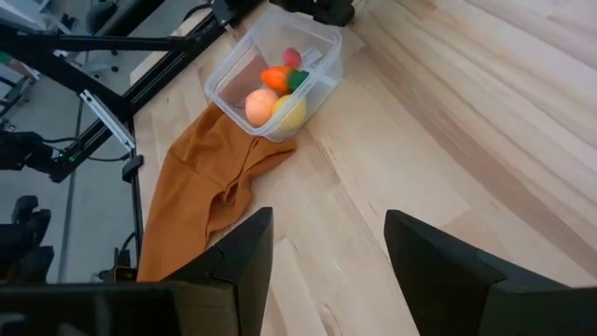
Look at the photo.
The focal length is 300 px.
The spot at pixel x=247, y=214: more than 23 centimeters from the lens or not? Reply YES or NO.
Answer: YES
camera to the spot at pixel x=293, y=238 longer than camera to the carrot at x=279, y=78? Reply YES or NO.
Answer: NO
